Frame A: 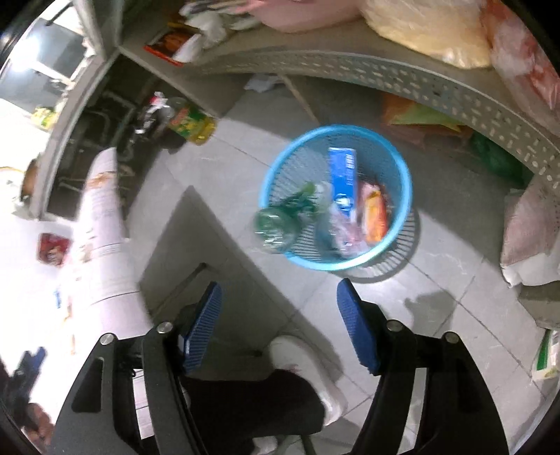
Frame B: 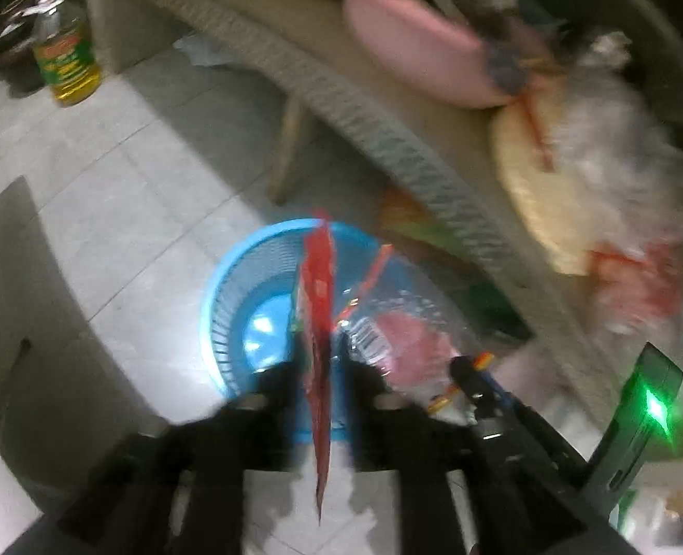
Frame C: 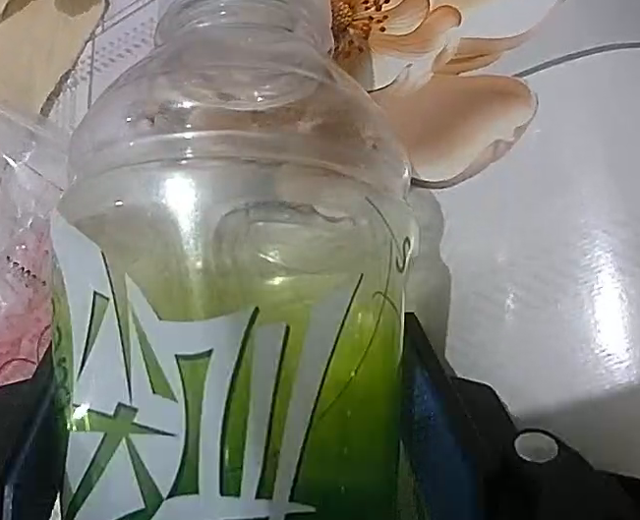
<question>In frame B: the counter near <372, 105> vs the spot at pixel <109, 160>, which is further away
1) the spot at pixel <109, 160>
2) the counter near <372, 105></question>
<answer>1) the spot at pixel <109, 160></answer>
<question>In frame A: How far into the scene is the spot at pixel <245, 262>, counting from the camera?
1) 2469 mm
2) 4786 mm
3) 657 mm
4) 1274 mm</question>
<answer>3) 657 mm</answer>
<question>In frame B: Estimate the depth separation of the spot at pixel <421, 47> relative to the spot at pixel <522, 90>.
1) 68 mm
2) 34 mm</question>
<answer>1) 68 mm</answer>
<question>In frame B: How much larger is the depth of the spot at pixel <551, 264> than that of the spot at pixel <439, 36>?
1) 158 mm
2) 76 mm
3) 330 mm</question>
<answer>2) 76 mm</answer>
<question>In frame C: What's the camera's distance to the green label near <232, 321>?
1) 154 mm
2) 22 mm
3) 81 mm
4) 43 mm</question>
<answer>3) 81 mm</answer>
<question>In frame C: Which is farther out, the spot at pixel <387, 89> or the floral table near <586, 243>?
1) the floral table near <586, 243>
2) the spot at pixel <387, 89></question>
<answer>2) the spot at pixel <387, 89></answer>
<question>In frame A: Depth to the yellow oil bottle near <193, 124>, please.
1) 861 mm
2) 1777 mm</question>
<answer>1) 861 mm</answer>
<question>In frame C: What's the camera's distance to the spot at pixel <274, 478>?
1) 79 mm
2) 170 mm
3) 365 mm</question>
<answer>1) 79 mm</answer>
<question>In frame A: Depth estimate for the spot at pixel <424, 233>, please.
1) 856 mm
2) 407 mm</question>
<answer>2) 407 mm</answer>
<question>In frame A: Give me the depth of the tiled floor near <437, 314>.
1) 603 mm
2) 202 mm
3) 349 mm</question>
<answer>3) 349 mm</answer>
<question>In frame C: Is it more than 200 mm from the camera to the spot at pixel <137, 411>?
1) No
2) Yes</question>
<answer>1) No</answer>
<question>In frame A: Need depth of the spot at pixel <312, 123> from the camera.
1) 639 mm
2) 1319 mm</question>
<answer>1) 639 mm</answer>
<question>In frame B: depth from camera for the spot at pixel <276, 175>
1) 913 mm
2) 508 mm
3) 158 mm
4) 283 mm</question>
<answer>2) 508 mm</answer>
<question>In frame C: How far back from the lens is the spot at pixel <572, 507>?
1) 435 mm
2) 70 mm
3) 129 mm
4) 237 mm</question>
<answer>2) 70 mm</answer>
